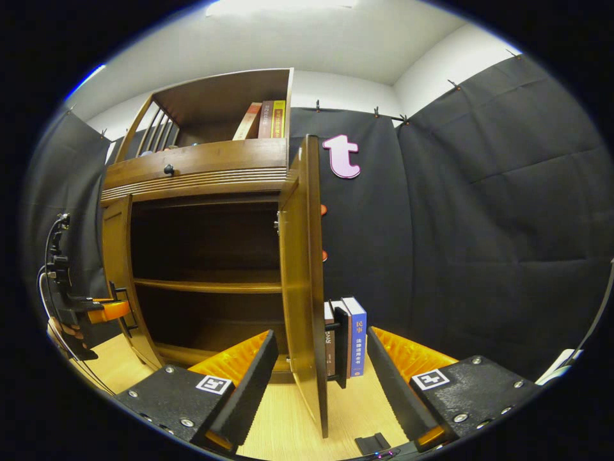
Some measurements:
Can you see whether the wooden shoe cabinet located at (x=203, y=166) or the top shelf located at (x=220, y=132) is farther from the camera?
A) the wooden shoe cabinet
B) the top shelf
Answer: B
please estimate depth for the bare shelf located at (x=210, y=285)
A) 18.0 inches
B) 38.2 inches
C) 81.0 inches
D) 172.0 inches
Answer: A
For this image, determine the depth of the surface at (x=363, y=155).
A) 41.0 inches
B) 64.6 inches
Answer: A
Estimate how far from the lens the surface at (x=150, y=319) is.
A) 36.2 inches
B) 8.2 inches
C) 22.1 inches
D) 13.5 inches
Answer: C
